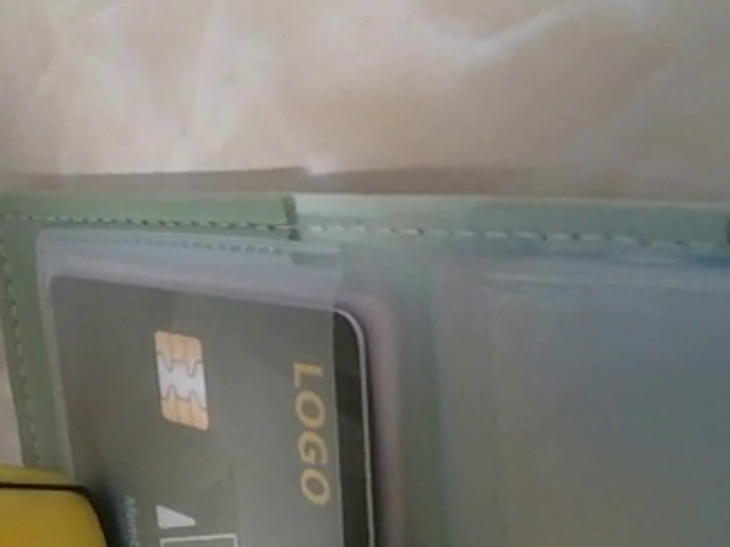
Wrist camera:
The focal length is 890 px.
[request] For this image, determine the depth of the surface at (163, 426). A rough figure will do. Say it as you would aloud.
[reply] eleven centimetres
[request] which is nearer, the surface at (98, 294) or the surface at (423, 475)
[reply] the surface at (423, 475)
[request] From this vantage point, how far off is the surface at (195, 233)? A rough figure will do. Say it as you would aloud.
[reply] ten centimetres
